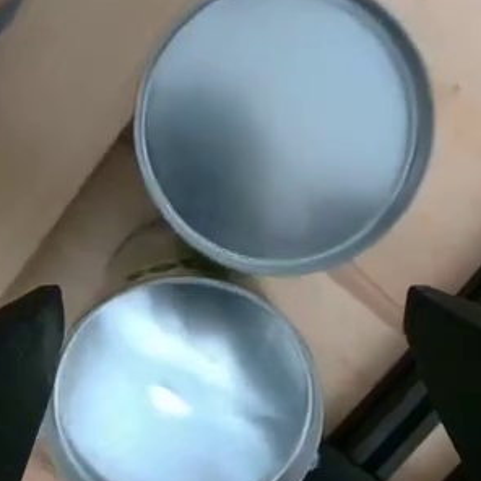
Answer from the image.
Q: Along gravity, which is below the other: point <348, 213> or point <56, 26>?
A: point <56, 26>
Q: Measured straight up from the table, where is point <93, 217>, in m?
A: 0.000
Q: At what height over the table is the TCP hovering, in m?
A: 0.110
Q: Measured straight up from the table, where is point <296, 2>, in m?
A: 0.095
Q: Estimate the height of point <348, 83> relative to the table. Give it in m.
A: 0.096
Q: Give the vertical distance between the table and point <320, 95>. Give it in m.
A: 0.096
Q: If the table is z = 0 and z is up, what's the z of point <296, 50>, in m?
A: 0.096
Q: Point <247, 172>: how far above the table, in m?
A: 0.098
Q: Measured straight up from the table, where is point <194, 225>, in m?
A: 0.098
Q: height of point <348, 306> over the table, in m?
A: 0.000
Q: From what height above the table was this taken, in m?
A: 0.217
